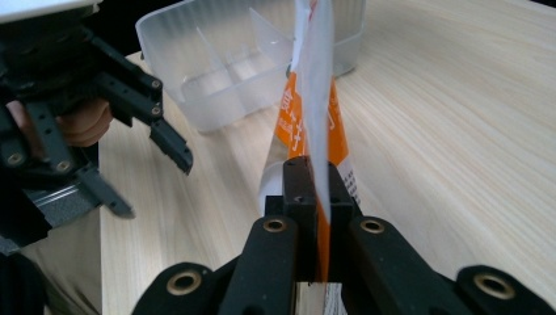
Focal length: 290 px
The camera is separated from the surface at (184, 124) by 34.4 centimeters.
Measured from the camera, the surface at (437, 121) is 28.1 centimeters away.
The distance between the lens and the surface at (234, 141) is 31.1 centimeters.
distance from the surface at (184, 124) to the surface at (226, 129) is roughly 5.8 centimeters
Measured point to point, the surface at (350, 82) and the surface at (39, 105) are 29.5 centimeters apart.
From where the picture was taken, the surface at (39, 105) is about 17.5 centimeters away.
